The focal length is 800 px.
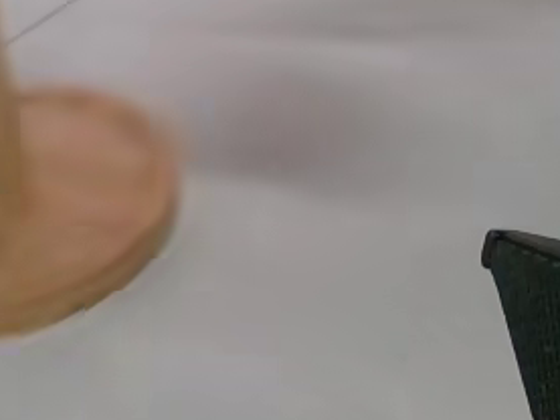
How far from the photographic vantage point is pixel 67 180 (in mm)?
273

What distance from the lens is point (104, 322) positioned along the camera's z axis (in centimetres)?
24.1

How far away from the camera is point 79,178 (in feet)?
0.899

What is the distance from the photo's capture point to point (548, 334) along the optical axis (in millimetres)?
94

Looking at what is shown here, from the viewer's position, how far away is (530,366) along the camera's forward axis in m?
0.097

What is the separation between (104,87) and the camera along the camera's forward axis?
346 millimetres
